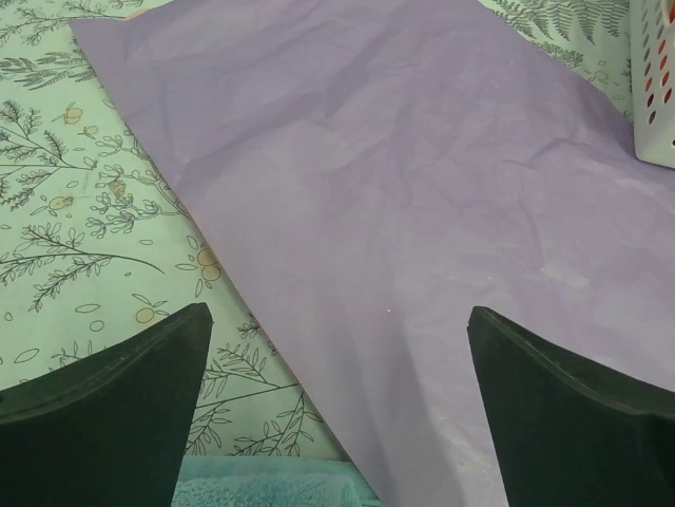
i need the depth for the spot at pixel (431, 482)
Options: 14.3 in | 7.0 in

7.0 in

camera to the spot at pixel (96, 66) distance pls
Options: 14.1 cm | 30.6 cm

30.6 cm

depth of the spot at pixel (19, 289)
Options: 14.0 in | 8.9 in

8.9 in

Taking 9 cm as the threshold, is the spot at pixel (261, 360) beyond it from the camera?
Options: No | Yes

Yes

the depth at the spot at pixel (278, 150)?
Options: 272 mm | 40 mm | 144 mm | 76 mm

272 mm

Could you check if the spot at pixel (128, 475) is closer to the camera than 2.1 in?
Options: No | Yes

No

